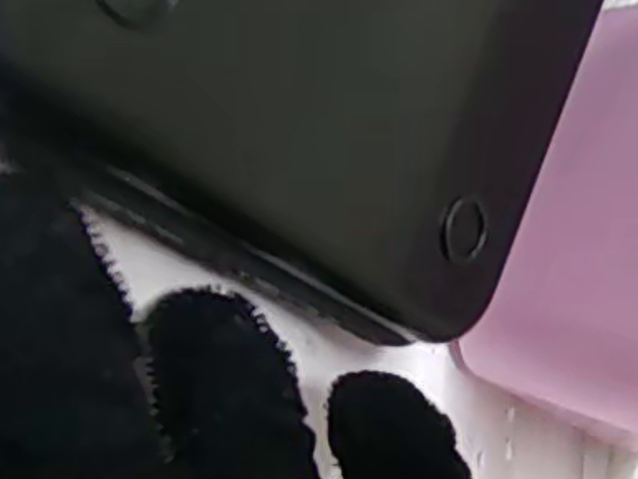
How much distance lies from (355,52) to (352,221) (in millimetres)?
22

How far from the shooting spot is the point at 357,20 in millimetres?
119

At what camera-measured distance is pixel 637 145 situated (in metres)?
0.177

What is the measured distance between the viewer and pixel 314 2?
0.113 m

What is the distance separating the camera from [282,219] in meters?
0.114

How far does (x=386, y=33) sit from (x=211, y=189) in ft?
0.113

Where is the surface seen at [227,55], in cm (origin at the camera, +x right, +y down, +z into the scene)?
(-1.0, -2.0, 10.5)

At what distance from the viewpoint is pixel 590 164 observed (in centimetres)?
18.3

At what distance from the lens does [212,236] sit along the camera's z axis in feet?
0.370

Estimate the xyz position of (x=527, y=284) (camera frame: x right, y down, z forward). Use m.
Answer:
(0.043, 0.009, 0.185)

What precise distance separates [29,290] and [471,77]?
0.251ft

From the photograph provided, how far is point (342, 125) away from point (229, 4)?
22mm

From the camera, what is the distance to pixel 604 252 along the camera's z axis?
0.572ft

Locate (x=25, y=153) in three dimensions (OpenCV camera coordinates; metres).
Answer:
(-0.030, -0.009, 0.098)

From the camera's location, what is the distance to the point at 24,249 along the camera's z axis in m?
0.088

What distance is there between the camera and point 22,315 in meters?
0.083
